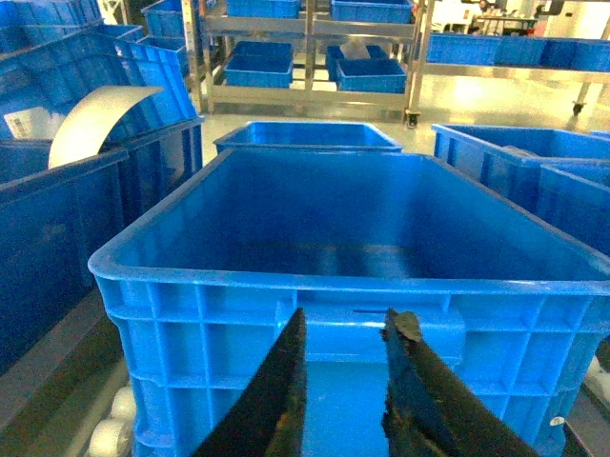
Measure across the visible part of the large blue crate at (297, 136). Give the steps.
True span ~ 32.7 cm
Edge pixels: (221, 137), (388, 136)
Span in the image = sqrt((388 - 221)**2 + (137 - 136)**2) = 167 px
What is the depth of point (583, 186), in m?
0.48
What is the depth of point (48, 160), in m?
0.56
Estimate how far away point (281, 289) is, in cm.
20.5
